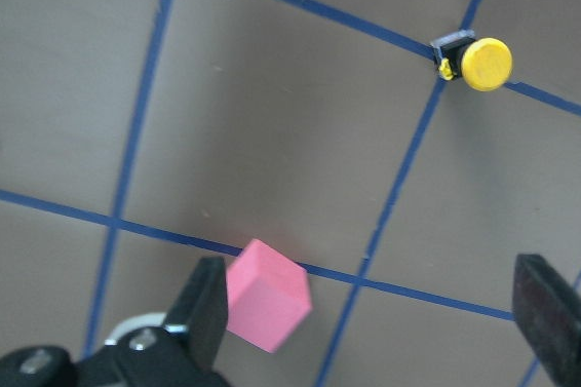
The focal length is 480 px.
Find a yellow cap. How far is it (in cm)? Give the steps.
Location: (487, 57)
Opposite edges: (486, 38), (486, 90)
Apparent size = 90 - 38 = 52 px
True size ≈ 3.8 cm
Distance = focal length × true size / apparent size = 480 × 3.8 / 52 = 35.1 cm
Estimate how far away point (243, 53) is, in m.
0.395
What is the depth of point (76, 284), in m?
0.448
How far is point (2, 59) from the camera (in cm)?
37.2
